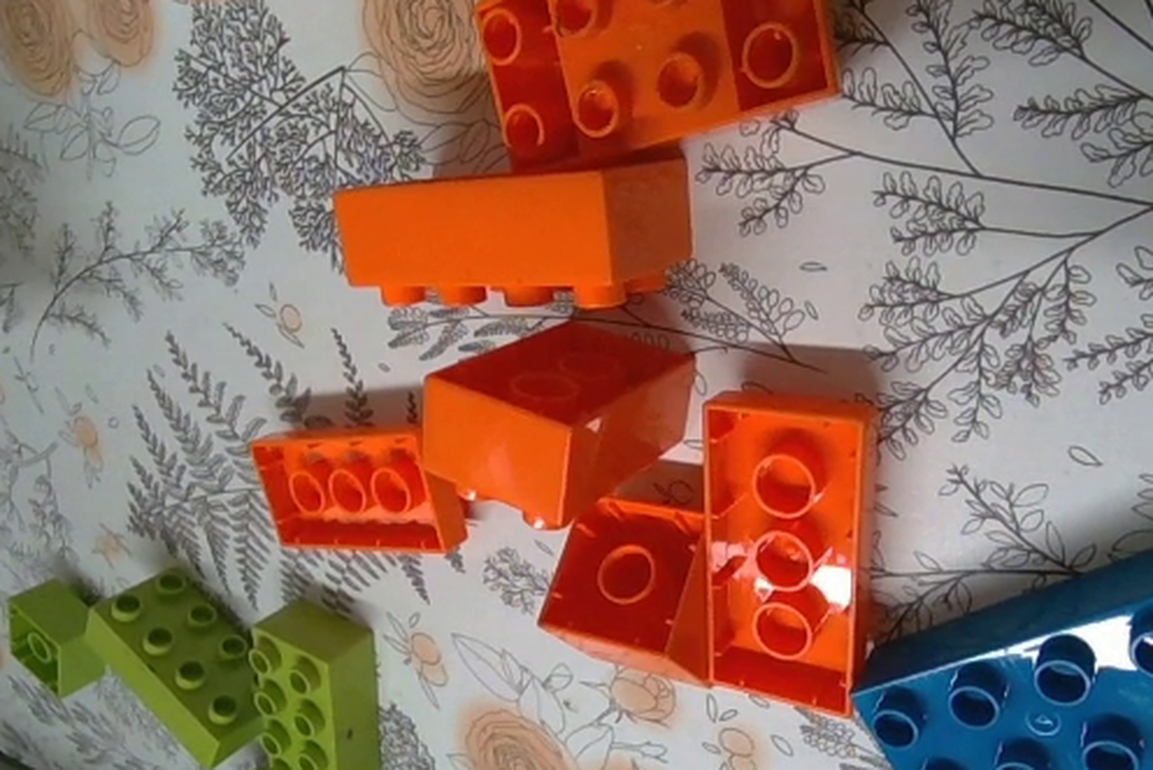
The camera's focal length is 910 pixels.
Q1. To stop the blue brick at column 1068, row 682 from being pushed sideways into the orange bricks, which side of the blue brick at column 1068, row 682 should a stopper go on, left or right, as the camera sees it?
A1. Left.

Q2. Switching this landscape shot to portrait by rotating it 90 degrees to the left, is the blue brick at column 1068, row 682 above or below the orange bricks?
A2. Above.

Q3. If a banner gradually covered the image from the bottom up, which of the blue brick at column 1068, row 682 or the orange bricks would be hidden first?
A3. The blue brick.

